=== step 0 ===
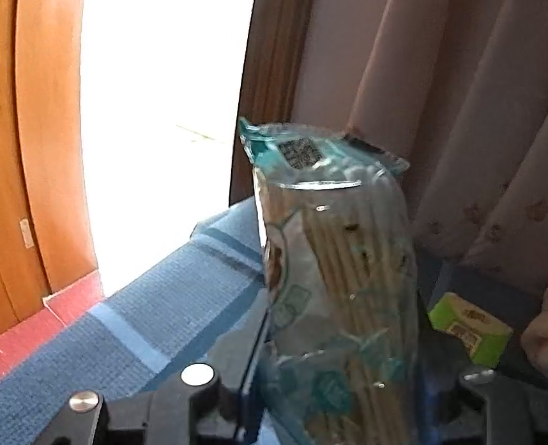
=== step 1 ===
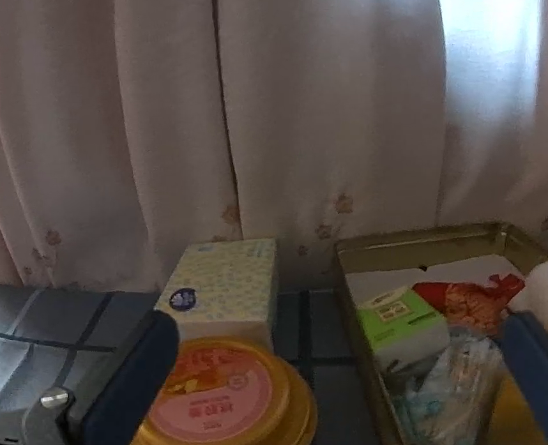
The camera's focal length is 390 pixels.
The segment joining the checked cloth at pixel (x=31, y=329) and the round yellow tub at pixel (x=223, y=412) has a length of 10.8 inches.
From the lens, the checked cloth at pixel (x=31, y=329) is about 13.5 inches away.
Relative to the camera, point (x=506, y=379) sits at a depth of 6.4 inches.
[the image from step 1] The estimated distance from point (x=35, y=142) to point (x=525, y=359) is 15.7 inches.
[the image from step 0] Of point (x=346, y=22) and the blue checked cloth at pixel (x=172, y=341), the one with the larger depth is point (x=346, y=22).
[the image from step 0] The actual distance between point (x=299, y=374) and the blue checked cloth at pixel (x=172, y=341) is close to 5.1 inches.
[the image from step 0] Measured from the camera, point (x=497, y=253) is 10.2 inches away.
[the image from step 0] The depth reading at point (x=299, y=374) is 3.5 inches.
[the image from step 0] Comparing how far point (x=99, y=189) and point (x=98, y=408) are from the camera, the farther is point (x=99, y=189).
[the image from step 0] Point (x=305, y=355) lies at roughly 3.6 inches from the camera.
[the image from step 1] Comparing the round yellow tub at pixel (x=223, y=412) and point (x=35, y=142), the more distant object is point (x=35, y=142).
